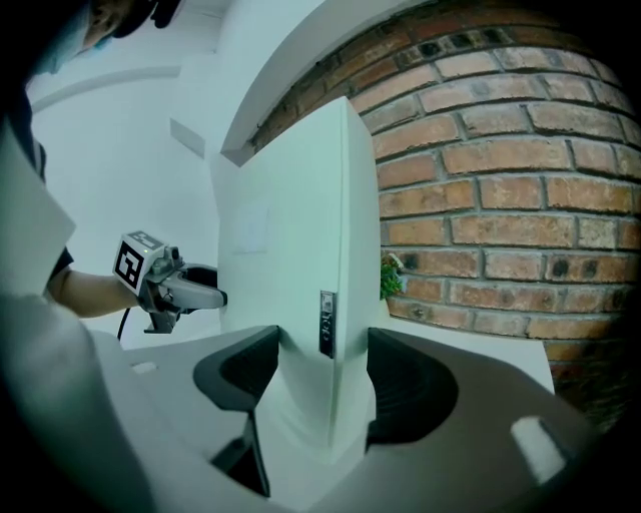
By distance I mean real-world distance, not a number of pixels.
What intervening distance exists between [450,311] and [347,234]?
32.0cm

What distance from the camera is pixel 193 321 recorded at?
1.442ft

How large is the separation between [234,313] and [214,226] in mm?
580

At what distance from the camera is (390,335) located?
0.069 meters

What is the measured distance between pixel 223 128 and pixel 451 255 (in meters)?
0.790

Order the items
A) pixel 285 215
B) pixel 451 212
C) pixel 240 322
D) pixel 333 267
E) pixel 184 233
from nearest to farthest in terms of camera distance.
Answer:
1. pixel 333 267
2. pixel 285 215
3. pixel 240 322
4. pixel 451 212
5. pixel 184 233

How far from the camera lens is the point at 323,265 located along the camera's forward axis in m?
0.079

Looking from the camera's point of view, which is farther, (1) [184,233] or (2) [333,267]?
(1) [184,233]

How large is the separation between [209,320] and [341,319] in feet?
2.131

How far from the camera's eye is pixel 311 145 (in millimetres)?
91

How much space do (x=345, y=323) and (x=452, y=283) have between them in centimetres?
28.0

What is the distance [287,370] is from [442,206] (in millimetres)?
306

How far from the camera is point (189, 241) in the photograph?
496 millimetres

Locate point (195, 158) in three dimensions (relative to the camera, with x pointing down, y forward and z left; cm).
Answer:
(-43.8, 50.2, 58.2)

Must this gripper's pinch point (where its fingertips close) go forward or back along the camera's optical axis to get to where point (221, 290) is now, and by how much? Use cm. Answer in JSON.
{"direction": "forward", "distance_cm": 4.7}

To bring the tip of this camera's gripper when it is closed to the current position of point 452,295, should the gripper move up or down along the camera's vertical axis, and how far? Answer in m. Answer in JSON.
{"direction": "down", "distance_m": 0.025}

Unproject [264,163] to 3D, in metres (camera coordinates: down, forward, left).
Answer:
(-0.080, 0.118, 0.051)

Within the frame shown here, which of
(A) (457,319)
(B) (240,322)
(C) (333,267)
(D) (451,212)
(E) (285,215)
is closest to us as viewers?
(C) (333,267)

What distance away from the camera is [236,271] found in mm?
129

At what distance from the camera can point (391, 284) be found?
11.36 inches

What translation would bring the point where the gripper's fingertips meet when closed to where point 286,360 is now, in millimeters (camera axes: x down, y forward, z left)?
(21, -15, 18)

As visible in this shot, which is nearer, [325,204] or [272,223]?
[325,204]

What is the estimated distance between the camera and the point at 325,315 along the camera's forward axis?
7.6 cm

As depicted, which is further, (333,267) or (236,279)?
(236,279)

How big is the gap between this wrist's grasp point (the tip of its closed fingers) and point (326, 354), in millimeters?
34

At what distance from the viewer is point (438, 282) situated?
250 millimetres

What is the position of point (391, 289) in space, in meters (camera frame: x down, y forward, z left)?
(0.071, 0.291, -0.139)
